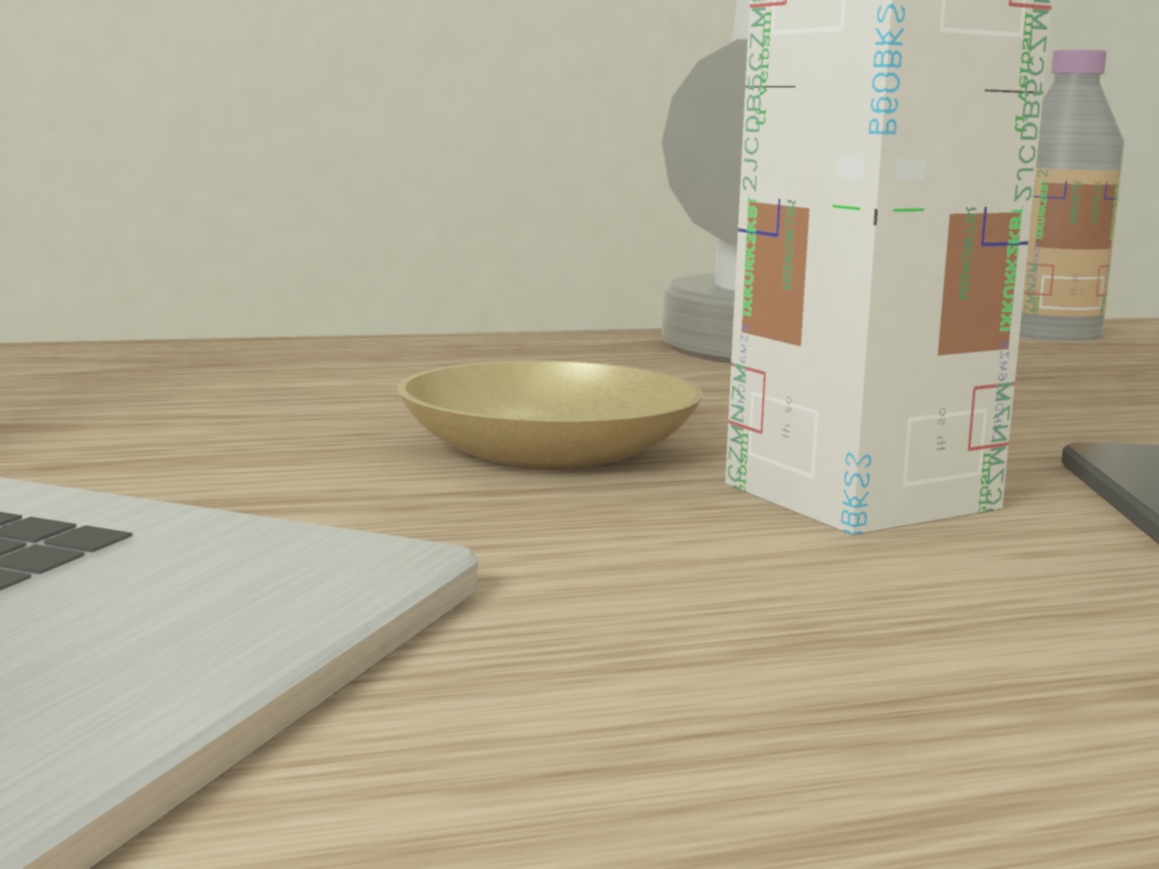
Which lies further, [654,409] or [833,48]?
[654,409]

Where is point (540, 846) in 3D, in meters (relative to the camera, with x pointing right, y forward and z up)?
(-0.007, 0.244, -0.073)

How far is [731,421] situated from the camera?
47.7 centimetres

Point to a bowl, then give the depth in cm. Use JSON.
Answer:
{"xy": [550, 400], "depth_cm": 56.5}

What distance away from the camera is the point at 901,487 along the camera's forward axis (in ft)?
1.427

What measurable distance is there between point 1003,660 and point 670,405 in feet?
0.734

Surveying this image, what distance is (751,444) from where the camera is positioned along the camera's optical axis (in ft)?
1.538

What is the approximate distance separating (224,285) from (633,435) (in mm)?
2659

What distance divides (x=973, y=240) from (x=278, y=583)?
0.778 feet

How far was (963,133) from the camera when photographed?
1.367 feet

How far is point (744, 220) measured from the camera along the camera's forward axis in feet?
1.511

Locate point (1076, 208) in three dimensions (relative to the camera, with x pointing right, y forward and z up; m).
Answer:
(0.292, 0.806, 0.133)

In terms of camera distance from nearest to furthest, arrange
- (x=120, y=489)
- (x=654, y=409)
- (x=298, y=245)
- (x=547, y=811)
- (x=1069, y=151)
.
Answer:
1. (x=547, y=811)
2. (x=120, y=489)
3. (x=654, y=409)
4. (x=1069, y=151)
5. (x=298, y=245)

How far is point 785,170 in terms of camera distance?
1.442 ft

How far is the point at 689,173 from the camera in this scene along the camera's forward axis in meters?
0.722

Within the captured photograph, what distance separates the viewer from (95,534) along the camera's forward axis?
1.214 feet

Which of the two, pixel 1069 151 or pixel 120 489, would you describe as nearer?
pixel 120 489

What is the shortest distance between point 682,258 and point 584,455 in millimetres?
3129
